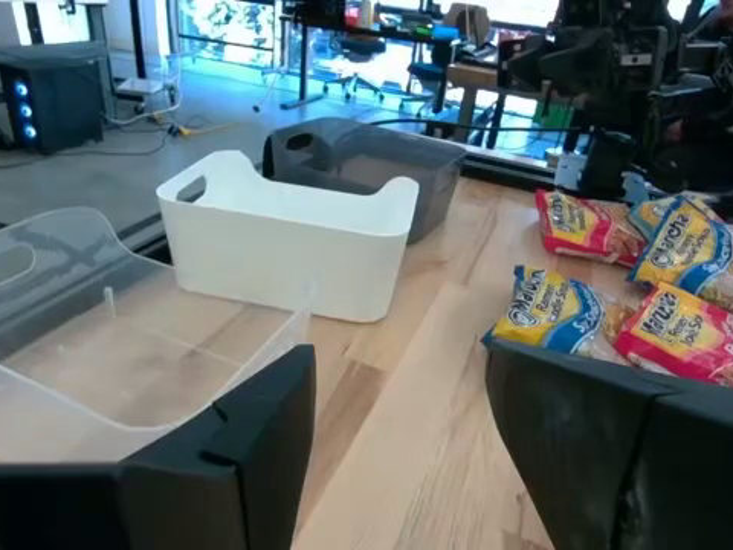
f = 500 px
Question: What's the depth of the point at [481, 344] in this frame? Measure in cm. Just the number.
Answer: 38.7

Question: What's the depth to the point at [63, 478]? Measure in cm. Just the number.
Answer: 3.4

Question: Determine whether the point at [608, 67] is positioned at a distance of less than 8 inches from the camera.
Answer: nope

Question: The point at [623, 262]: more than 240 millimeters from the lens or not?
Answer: yep

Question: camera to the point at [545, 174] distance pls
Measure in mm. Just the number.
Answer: 759

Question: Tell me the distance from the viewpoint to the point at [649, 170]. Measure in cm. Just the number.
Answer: 67.0

